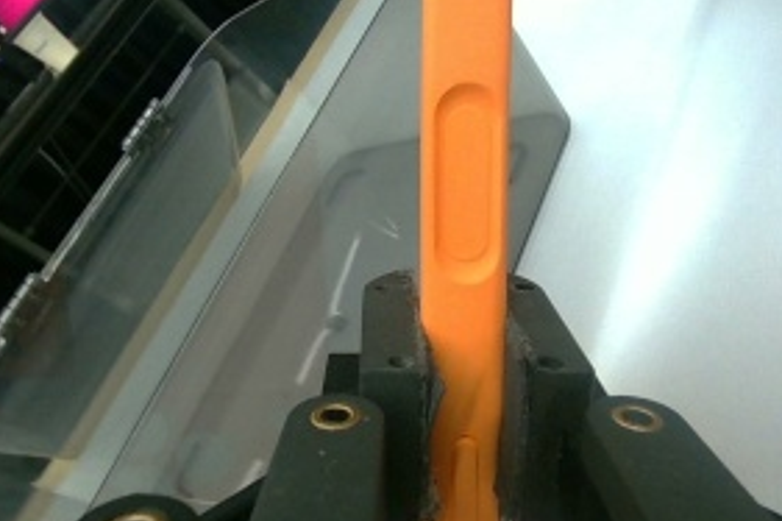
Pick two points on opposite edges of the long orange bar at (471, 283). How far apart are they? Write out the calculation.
True span ≈ 1.2 cm
Edge pixels: (422, 283), (506, 284)
Span in the image = √((506 − 422)² + (284 − 283)²) = 84 px
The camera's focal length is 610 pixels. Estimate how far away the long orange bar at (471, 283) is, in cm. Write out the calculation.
Depth = focal length × true span / span in the image = 610 × 1.2 / 84 = 8.7 cm
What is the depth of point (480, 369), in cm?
8.7
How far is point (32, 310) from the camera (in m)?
0.263
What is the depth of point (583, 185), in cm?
22.7
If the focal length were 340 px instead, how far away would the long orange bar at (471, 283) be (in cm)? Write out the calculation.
Depth = focal length × true span / span in the image = 340 × 1.2 / 84 = 4.9 cm
